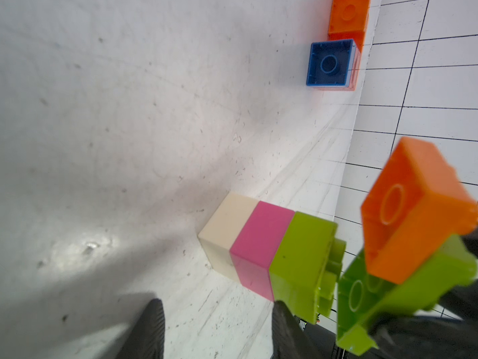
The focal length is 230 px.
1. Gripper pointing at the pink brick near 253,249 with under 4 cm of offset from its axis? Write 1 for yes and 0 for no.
1
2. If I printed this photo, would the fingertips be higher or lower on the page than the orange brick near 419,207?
In the photo, the fingertips appear lower than the orange brick near 419,207.
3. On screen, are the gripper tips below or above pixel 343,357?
In the image, the gripper tips are above pixel 343,357.
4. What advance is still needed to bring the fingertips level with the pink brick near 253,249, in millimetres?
16 mm.
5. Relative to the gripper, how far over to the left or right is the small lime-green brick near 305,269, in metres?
It's 0.034 m right.
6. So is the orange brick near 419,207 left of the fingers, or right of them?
My answer: right.
